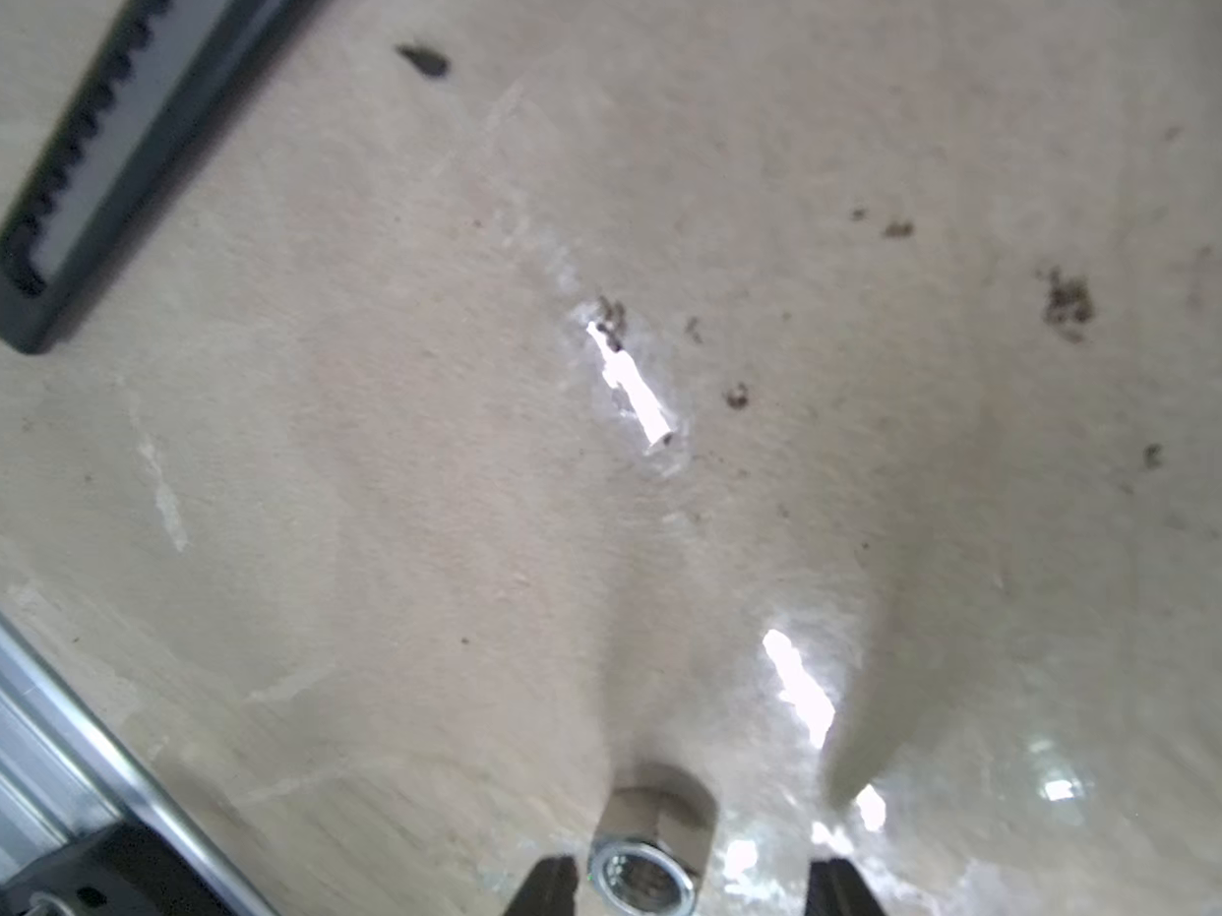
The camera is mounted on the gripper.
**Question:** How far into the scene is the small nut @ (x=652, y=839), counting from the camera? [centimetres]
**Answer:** roughly 10.0 centimetres

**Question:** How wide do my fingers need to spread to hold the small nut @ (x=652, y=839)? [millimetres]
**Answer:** roughly 18 millimetres

